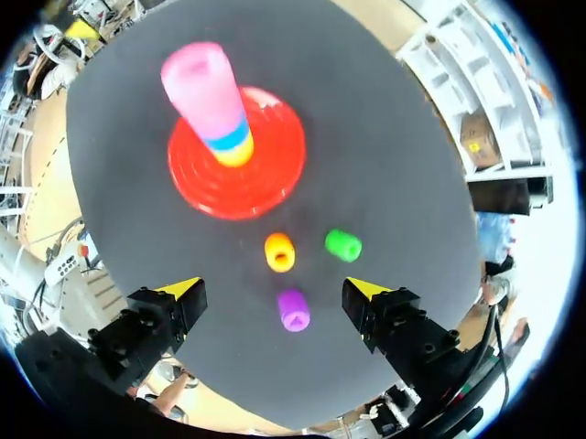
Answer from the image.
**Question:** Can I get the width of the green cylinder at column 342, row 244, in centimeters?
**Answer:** Looks like 2.8 centimeters.

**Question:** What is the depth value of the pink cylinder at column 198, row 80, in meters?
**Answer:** Estimated at 0.070 meters.

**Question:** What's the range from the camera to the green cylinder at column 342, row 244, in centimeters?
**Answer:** The green cylinder at column 342, row 244 sits about 19.6 centimeters away.

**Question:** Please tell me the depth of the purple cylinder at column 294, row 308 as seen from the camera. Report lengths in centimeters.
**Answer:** I'd estimate 19.2 centimeters.

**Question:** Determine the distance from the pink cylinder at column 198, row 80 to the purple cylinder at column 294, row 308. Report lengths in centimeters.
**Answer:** approx 21.4 centimeters

